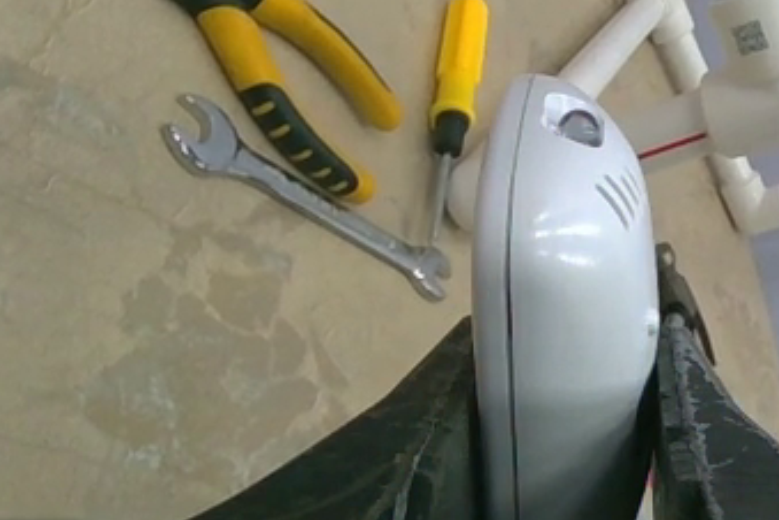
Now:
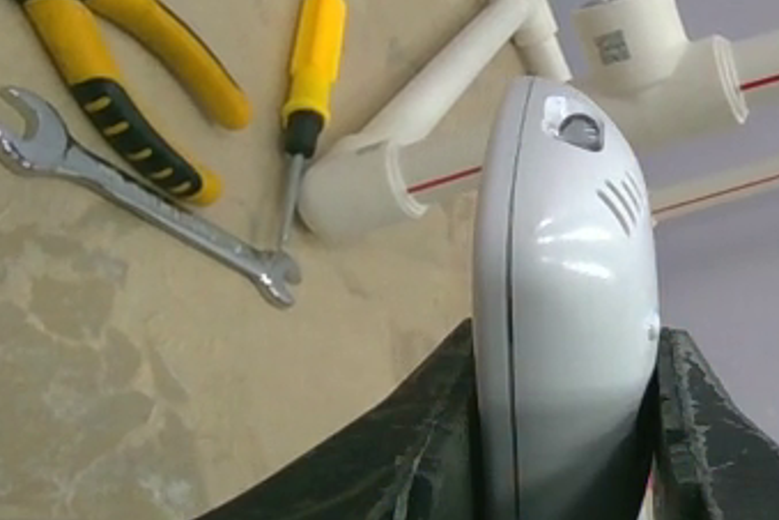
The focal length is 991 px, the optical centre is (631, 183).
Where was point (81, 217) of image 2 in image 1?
[250, 214]
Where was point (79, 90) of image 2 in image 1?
[246, 96]
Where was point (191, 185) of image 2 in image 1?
[348, 184]
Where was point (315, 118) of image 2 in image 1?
[461, 118]
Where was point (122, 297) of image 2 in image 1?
[289, 290]
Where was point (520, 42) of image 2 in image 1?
[658, 40]
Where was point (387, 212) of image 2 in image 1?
hidden
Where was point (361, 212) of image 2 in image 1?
hidden
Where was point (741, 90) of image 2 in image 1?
out of view
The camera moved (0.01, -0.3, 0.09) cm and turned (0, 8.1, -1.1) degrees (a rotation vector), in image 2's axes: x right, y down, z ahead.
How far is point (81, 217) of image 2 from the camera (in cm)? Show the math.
Match in image 1: (250, 214)
Lens distortion: small
Without the rotation = (250, 214) rotated by (0, -8.1, 1.1) degrees = (78, 207)
Disparity in y = 207 − 217 = -10 px
Pixels from centre = 207 − 183 = 24 px
Depth = (focal length × move down − pixels from centre × move ahead) / disparity = (991 × (-0.3) − 24 × 0.09) / (-10) = (-297.3 − 2.16) / (-10) = -299.46 / (-10) = 29.9 cm
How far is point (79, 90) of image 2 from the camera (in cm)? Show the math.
Match in image 1: (246, 96)
Lens distortion: small
Without the rotation = (246, 96) rotated by (0, -8.1, 1.1) degrees = (76, 81)
Disparity in y = 81 − 90 = -9 px, too small to triangulate
Depth ≈ 29.9 cm
